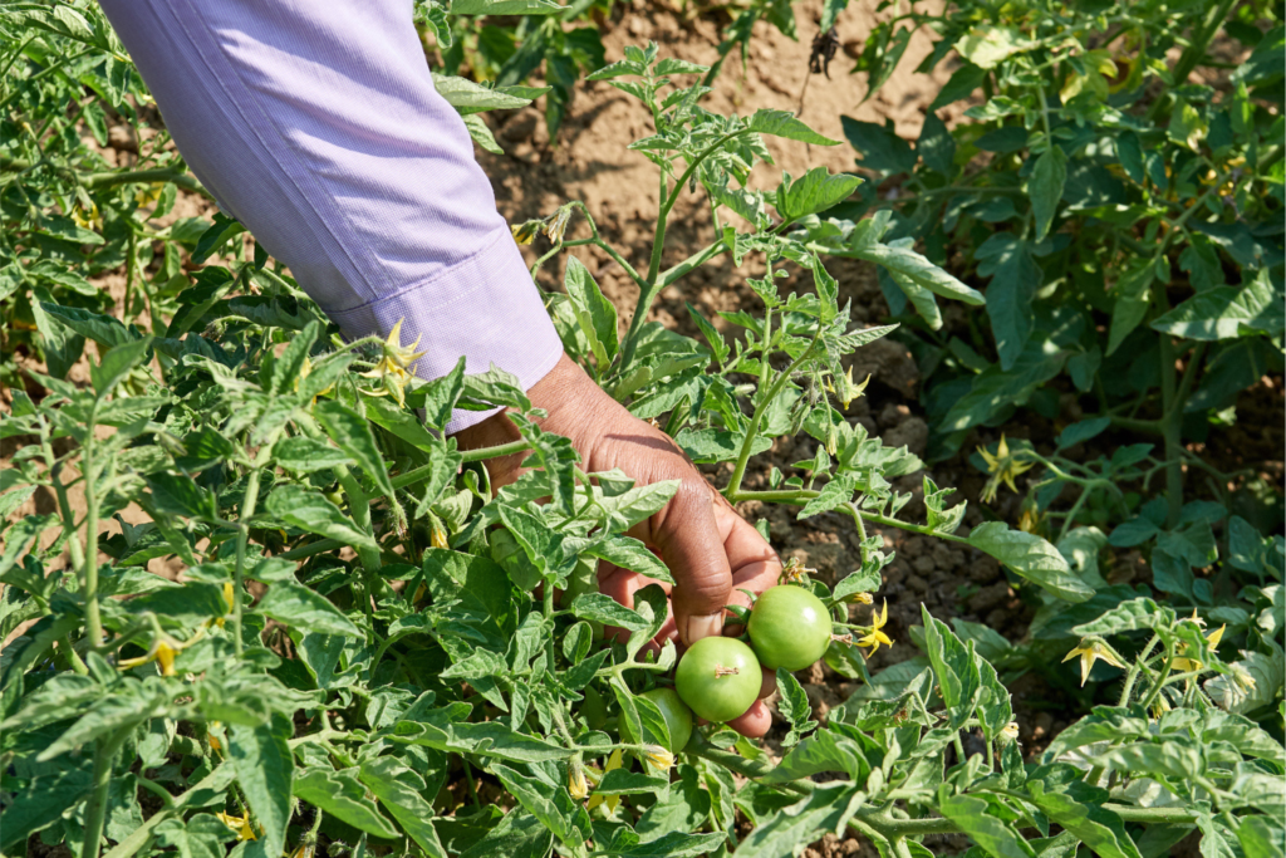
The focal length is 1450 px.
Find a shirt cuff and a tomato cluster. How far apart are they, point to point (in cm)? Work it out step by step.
Shirt cuff: pixel (469, 320), depth ≈ 65.8 cm
Tomato cluster: pixel (740, 662), depth ≈ 64.8 cm
Offset across the image ≈ 19.6 cm
Depth offset = 65.8 - 64.8 = 1.0 cm
Straight-line distance = sqrt(offset across the image^2 + depth offset^2) = sqrt(19.6^2 + 1.0^2) = 19.6 cm
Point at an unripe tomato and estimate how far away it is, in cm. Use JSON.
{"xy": [789, 628], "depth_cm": 65.9}
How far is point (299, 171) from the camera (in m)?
0.61
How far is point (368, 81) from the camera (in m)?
0.61
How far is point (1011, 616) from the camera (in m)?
0.93
